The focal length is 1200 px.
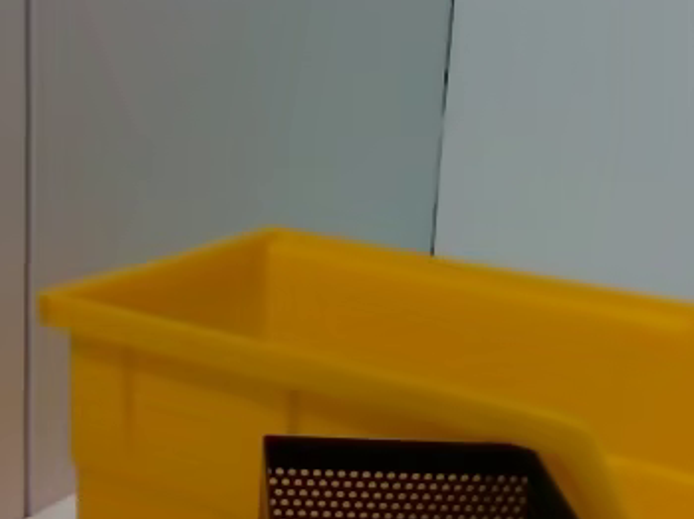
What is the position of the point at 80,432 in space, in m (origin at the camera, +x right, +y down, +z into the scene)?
(-0.087, 0.057, 0.396)

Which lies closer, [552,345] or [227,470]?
[227,470]

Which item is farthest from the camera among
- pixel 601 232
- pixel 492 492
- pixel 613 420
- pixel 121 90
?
pixel 601 232

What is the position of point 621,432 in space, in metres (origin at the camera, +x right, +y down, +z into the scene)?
(0.098, 0.062, 0.436)

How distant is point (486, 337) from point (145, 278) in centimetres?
12.8

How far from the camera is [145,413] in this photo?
378 millimetres

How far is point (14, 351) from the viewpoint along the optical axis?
47.2cm

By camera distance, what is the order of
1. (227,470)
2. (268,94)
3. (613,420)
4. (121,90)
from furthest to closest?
1. (268,94)
2. (121,90)
3. (613,420)
4. (227,470)

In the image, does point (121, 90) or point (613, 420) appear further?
point (121, 90)

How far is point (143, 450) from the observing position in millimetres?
384

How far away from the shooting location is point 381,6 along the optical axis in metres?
0.713

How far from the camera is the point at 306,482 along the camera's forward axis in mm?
312

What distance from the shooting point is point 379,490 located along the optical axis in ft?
1.032

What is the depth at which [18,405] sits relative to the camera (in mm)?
480

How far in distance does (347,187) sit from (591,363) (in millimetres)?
300

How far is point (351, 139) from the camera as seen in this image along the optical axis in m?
0.706

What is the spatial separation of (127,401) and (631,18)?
1.611 feet

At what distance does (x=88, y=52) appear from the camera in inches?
18.94

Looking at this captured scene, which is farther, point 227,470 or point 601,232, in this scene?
point 601,232

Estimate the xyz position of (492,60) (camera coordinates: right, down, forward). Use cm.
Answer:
(9.7, -13.2, 80.1)

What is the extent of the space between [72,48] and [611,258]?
17.02 inches

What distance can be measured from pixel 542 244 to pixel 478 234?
4.5cm

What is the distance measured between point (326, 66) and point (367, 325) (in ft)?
0.765
